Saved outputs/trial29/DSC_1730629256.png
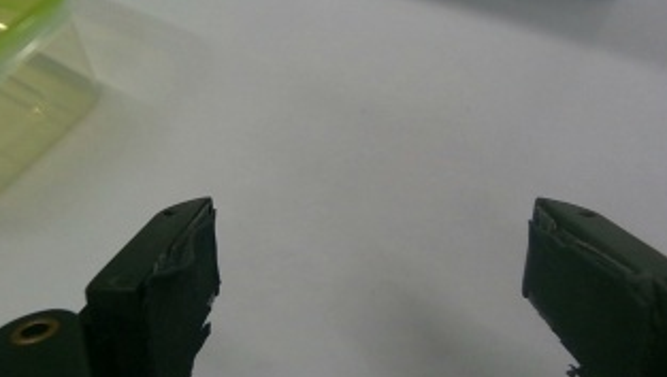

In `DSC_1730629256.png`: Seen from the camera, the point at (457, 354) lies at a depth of 130 millimeters.
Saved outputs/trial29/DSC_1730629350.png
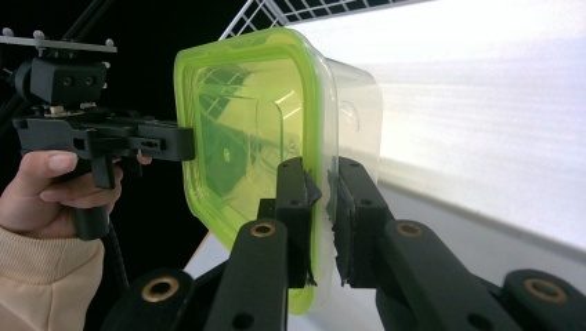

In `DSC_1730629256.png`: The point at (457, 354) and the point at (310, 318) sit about 44 millimeters from each other.
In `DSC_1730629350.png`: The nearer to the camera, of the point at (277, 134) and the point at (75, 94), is the point at (277, 134).
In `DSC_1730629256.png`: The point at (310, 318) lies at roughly 138 millimeters from the camera.
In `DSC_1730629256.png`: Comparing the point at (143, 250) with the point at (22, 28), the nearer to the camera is the point at (143, 250).
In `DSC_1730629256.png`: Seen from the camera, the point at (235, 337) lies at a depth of 136 millimeters.
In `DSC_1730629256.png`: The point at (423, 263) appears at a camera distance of 145 millimeters.
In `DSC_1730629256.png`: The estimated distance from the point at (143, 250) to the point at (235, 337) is 70 millimeters.
